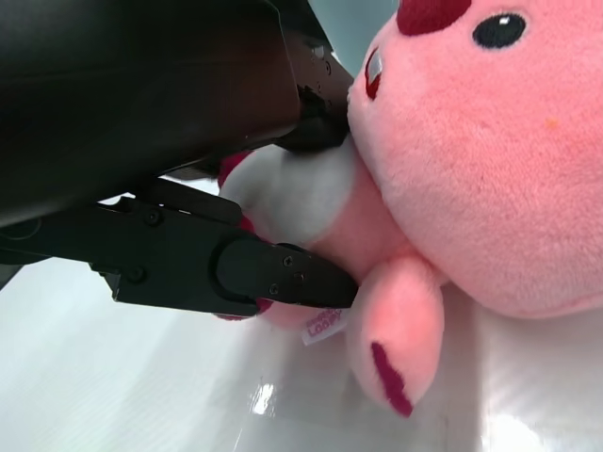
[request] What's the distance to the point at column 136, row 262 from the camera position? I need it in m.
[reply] about 0.083 metres
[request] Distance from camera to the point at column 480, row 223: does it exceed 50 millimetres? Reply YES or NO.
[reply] YES
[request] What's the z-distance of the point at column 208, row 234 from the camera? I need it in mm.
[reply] about 95 millimetres
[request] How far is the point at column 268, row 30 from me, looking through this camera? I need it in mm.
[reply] about 83 millimetres
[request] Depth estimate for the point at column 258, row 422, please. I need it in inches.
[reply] about 5.8 inches
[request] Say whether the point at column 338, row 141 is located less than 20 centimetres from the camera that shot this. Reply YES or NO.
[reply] YES
